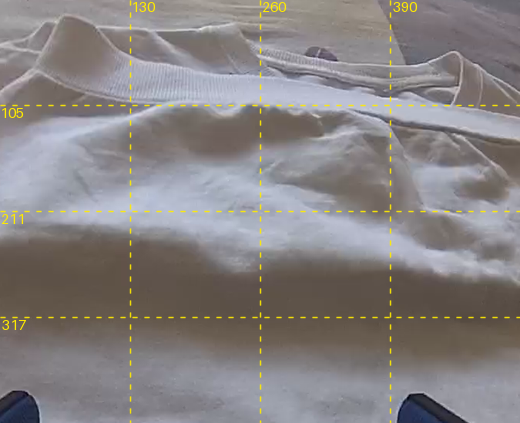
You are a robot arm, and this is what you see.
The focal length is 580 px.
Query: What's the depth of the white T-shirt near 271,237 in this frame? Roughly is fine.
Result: 9 inches
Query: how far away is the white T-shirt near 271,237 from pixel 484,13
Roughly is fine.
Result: 15 inches
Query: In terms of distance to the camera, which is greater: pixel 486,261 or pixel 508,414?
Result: Pixel 486,261
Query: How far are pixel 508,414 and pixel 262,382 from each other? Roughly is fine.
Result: 4 inches
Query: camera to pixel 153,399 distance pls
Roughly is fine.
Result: 7 inches
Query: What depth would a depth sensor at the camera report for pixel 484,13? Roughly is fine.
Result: 19 inches
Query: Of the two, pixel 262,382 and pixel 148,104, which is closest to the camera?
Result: Pixel 262,382
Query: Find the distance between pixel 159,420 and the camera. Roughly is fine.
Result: 7 inches
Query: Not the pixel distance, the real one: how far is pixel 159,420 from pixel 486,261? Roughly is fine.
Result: 6 inches
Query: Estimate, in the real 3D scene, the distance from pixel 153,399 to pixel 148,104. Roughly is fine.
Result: 6 inches
